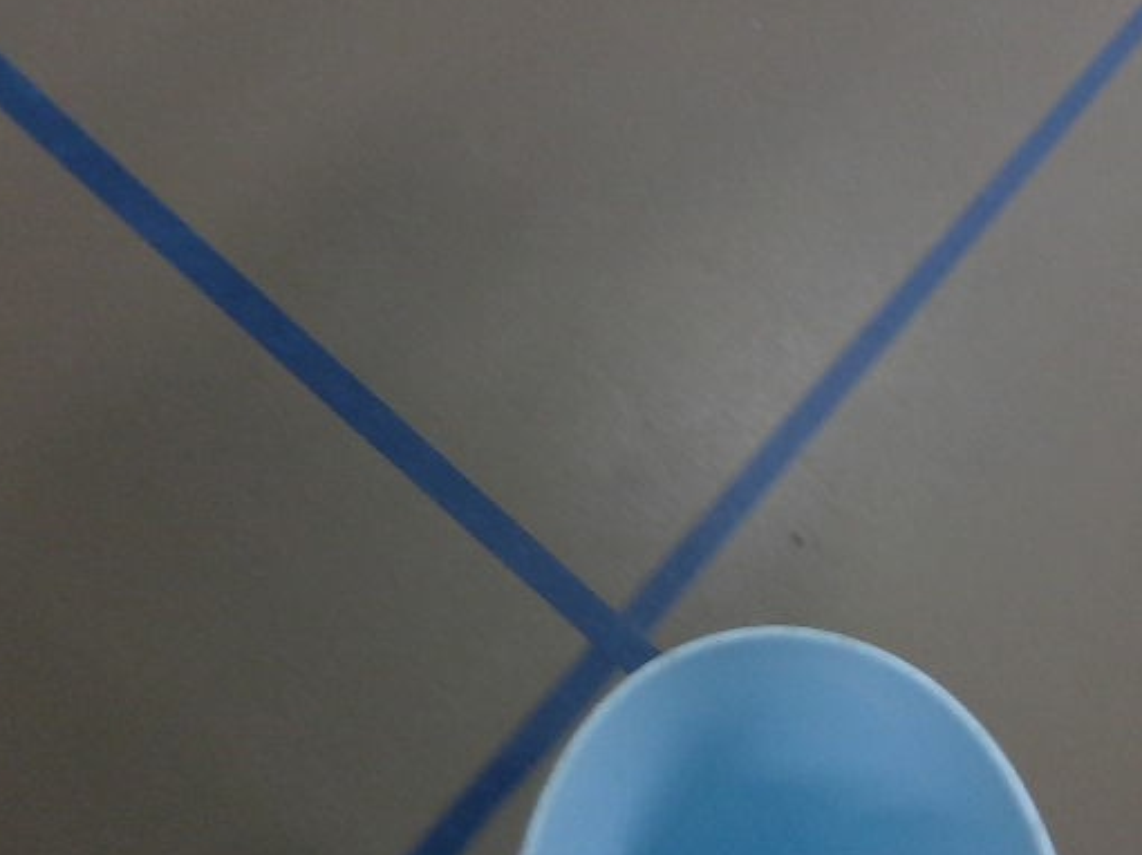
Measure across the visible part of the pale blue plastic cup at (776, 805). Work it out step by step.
Actual size ≈ 6.8 cm
Endpoints: (538, 805), (1031, 805)
Apparent size = 1031 - 538 = 493 px
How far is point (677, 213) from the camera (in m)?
0.330
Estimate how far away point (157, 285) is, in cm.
27.2
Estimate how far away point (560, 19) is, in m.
0.344
